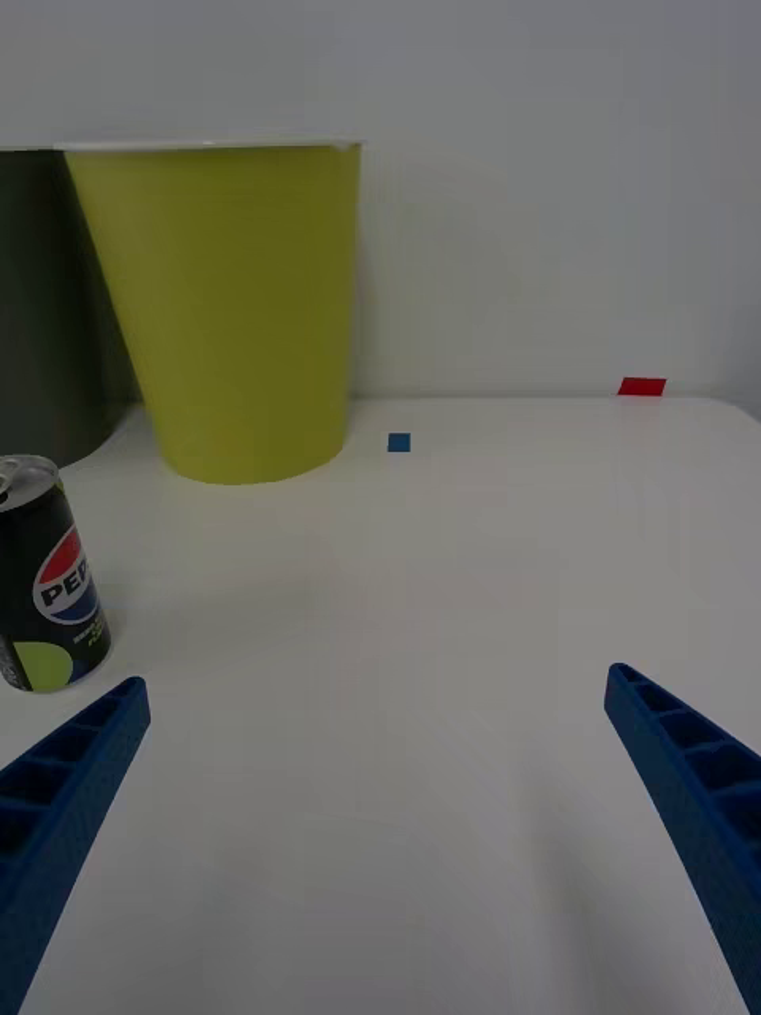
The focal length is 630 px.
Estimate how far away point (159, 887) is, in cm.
22.2
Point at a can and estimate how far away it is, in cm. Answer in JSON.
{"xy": [48, 576], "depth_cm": 27.3}
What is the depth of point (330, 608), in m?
0.355
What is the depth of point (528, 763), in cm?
26.6
